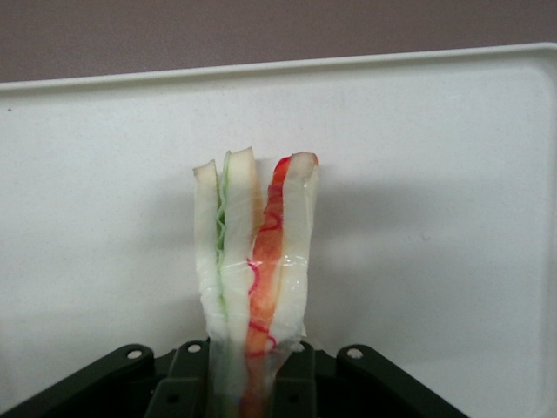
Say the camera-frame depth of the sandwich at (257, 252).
It's roughly 0.12m from the lens.
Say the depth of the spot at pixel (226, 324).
It's roughly 0.11m from the lens.
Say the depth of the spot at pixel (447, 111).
It's roughly 0.20m from the lens.
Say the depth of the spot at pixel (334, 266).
It's roughly 0.21m from the lens.
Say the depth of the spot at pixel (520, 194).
It's roughly 0.21m from the lens.
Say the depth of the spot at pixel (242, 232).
It's roughly 0.12m from the lens.
